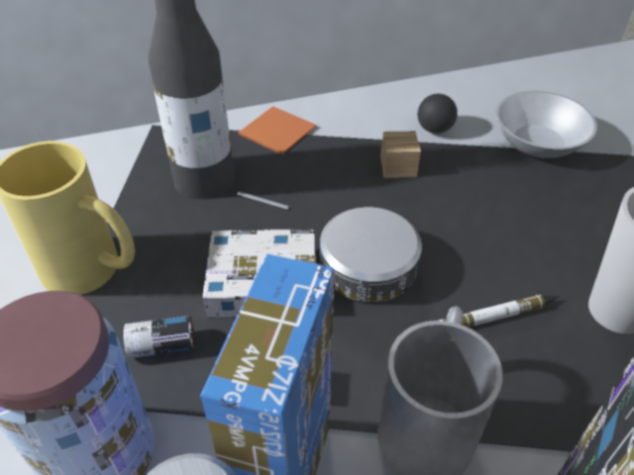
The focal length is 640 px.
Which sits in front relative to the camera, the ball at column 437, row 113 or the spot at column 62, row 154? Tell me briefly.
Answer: The spot at column 62, row 154 sits closer.
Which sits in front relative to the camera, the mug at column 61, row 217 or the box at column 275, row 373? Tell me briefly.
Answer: The box sits closer.
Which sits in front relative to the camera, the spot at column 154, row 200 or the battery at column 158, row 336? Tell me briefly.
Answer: The battery at column 158, row 336 sits closer.
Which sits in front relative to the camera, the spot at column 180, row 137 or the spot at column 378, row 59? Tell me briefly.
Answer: The spot at column 180, row 137 sits closer.
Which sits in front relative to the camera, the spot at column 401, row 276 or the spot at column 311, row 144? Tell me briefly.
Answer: The spot at column 401, row 276 sits closer.
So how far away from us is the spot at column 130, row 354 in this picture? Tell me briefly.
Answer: It's roughly 0.479 m from the lens.
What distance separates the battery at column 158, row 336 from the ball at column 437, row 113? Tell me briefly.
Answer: About 0.367 m, straight-line.
